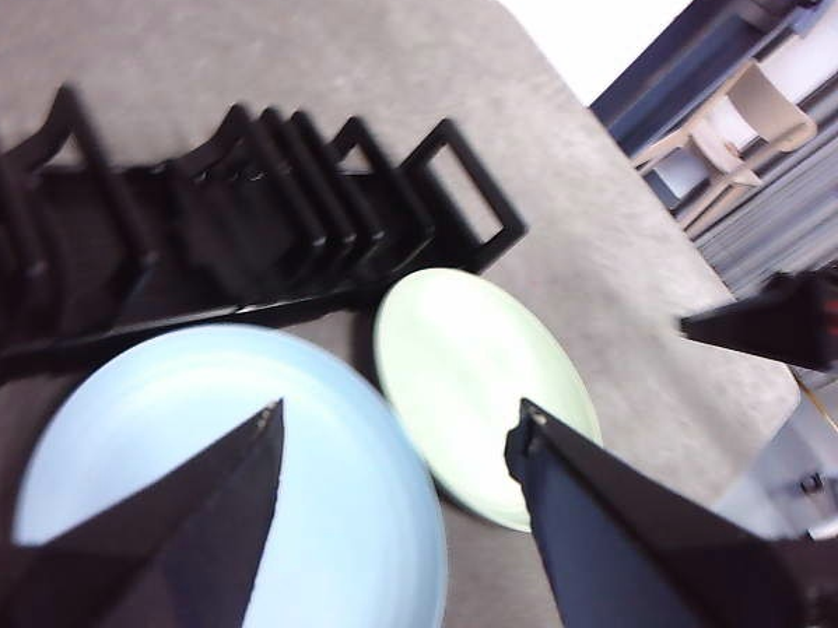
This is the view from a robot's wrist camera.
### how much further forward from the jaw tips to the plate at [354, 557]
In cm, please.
15.3

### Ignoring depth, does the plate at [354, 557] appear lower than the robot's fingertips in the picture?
yes

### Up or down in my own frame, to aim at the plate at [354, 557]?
down

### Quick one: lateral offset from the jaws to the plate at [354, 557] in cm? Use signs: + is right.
-2.5

